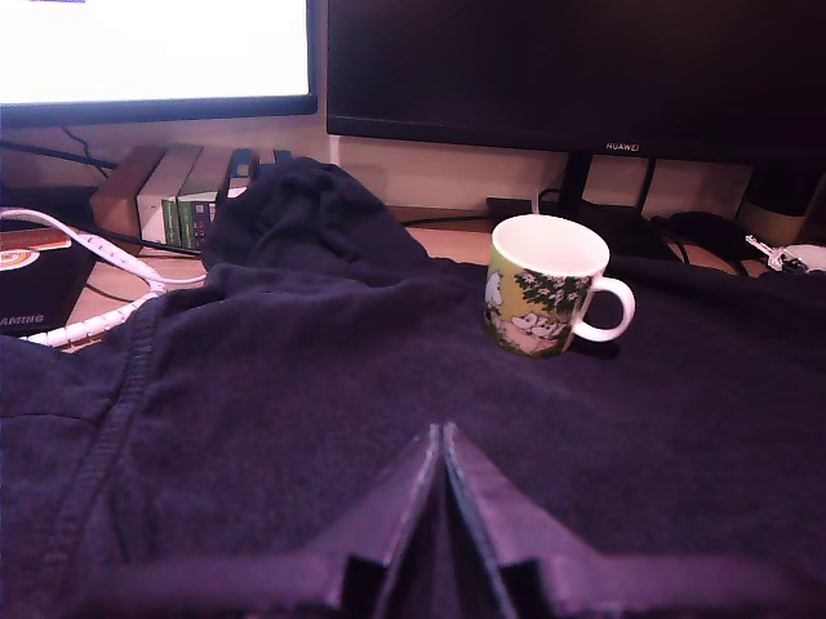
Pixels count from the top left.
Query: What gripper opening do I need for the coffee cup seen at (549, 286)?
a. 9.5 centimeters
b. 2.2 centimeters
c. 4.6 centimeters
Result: a
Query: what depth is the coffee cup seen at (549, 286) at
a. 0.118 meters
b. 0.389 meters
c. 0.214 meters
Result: b
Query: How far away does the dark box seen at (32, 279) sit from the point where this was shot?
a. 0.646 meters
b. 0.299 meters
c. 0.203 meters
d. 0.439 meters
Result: d
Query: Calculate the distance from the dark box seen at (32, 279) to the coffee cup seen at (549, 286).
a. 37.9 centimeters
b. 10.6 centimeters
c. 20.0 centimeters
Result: a
